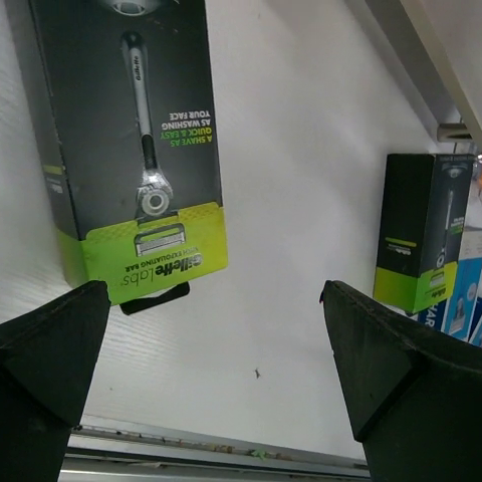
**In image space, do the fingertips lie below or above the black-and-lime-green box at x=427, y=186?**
The fingertips appear below the black-and-lime-green box at x=427, y=186 in the photo.

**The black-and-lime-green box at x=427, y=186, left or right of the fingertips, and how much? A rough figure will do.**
About 22 cm to the right, I think.

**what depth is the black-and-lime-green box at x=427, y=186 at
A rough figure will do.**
Its depth is about 41 cm.

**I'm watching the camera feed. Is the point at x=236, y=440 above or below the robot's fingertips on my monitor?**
The point at x=236, y=440 appears below the robot's fingertips in the image.

